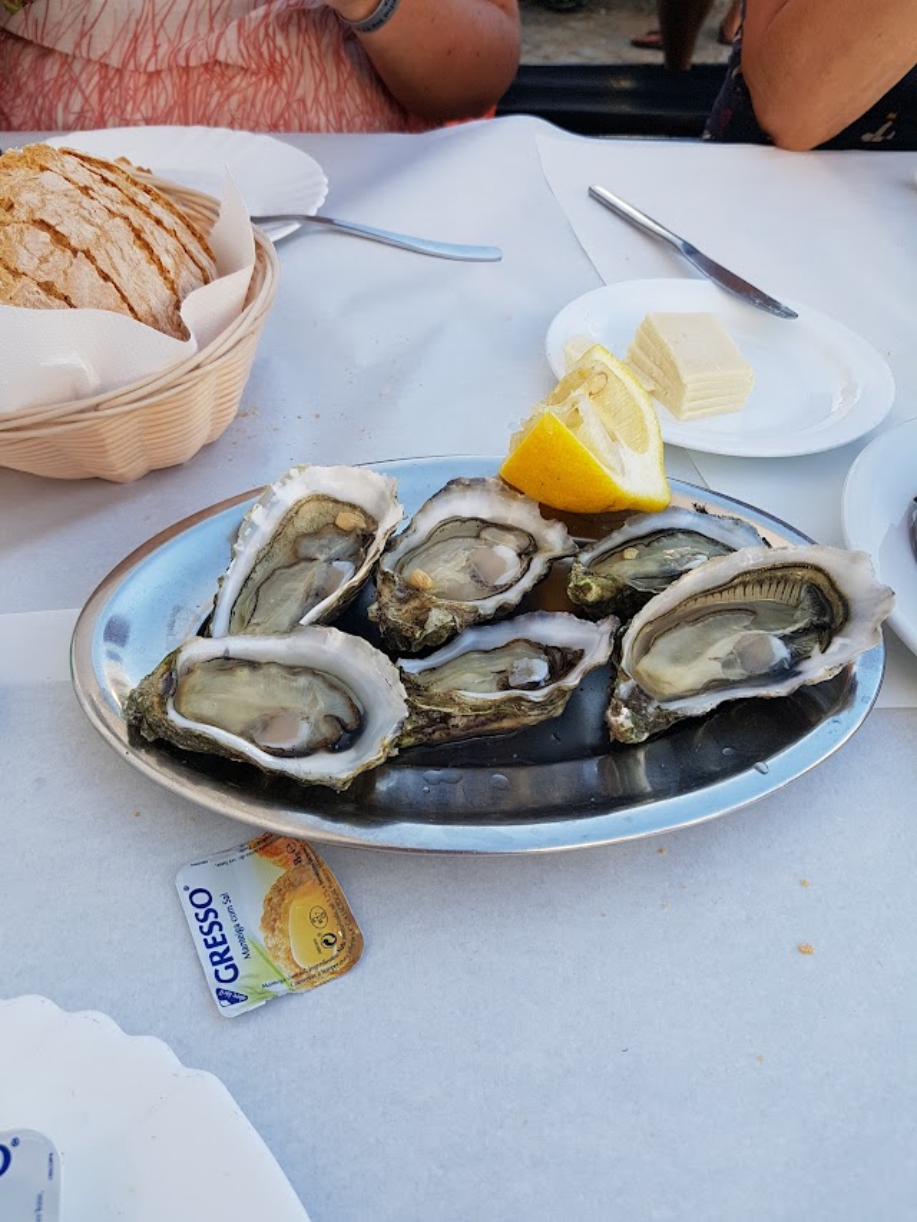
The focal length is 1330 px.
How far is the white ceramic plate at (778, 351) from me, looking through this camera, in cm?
About 66.1 cm
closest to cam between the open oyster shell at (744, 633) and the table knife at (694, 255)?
The open oyster shell
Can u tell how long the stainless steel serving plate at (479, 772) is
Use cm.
About 25.4 cm
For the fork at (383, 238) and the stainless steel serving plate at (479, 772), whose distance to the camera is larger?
The fork
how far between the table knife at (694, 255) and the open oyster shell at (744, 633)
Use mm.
About 329 mm
